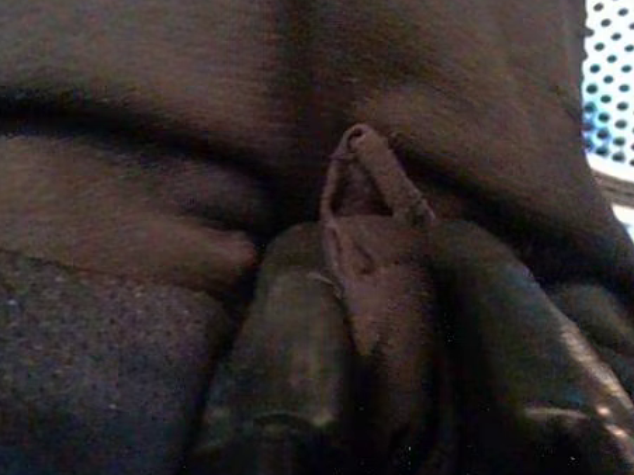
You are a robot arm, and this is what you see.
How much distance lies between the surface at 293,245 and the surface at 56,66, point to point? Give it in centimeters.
4.0 centimeters.

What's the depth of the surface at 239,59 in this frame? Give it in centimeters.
8.4 centimeters.

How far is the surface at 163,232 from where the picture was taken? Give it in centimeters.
7.9 centimeters.

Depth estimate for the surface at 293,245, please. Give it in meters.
0.082 meters.

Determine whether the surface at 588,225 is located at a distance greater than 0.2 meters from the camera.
Nope.

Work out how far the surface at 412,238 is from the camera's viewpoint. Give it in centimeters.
9.0 centimeters.

